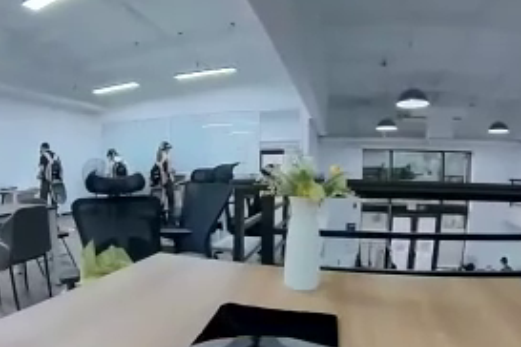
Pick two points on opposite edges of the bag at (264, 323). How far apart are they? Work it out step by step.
Physical size ≈ 24.8 cm
Edge pixels: (207, 323), (337, 325)
Size in the image = sqrt((337 - 207)^2 + (325 - 323)^2) = 130 px
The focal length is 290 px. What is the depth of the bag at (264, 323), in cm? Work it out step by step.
Distance from the camera = focal length * physical size / size in the image = 290 * 24.8 / 130 = 55.3 cm
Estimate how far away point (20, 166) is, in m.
4.58
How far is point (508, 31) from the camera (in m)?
3.24
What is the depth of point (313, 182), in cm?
67.4
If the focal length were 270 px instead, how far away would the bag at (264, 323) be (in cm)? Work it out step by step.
Distance from the camera = focal length * physical size / size in the image = 270 * 24.8 / 130 = 51.5 cm
